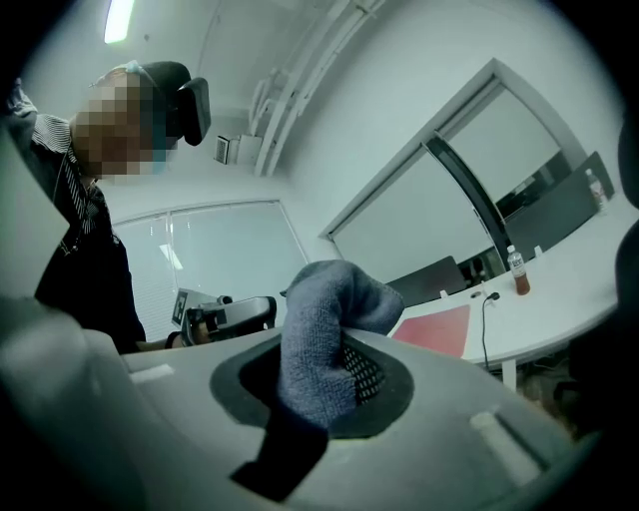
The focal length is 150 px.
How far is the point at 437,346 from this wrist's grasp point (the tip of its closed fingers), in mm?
716

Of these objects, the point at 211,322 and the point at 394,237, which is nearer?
the point at 211,322

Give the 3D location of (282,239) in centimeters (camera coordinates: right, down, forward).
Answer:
(-37.2, -15.4, 153.0)

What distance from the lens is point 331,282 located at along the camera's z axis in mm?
100

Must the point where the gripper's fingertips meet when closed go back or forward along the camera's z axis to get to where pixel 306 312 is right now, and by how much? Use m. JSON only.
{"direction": "back", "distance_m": 0.018}

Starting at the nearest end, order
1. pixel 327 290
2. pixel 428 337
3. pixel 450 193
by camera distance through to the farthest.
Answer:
1. pixel 327 290
2. pixel 428 337
3. pixel 450 193

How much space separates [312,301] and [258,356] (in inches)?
1.73

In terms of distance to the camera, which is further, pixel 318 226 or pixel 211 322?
pixel 318 226

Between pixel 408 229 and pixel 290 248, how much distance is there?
3.654 ft

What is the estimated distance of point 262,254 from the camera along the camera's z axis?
134.6 centimetres

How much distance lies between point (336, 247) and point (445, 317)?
51.27 inches

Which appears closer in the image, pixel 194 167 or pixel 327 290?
pixel 327 290

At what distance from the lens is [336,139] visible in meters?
1.215

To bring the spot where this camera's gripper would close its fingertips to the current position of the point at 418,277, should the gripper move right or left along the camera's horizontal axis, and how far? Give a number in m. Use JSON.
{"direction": "right", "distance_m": 0.711}

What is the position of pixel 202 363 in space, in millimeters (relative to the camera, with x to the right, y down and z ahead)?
(-51, 49, 48)

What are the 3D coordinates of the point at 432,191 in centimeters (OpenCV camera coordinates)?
(81.8, -44.7, 87.5)

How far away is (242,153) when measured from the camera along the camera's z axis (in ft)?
5.112

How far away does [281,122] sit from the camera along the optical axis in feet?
4.657

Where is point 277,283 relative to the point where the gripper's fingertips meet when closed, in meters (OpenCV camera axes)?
(-0.356, 0.214, 1.188)

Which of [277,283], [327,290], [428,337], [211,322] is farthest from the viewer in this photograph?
[277,283]

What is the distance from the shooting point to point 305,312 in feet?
0.290

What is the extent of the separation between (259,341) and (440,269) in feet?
3.582

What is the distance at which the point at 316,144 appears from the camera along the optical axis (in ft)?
4.690

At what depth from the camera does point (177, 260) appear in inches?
36.52

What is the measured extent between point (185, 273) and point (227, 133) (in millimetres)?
1951

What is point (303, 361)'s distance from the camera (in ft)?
0.242

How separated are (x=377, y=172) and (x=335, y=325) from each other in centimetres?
122.5
